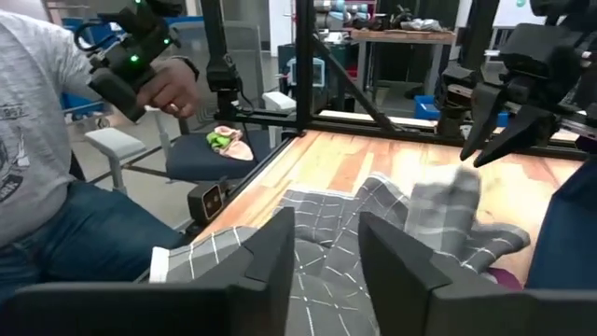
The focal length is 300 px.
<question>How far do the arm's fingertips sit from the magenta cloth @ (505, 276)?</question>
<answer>32.4 cm</answer>
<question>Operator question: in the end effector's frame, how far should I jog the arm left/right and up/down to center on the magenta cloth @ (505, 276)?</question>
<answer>right by 21.6 cm and down by 17.0 cm</answer>
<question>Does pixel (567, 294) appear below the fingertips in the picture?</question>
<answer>yes</answer>
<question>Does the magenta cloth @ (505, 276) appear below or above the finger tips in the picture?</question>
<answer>below</answer>
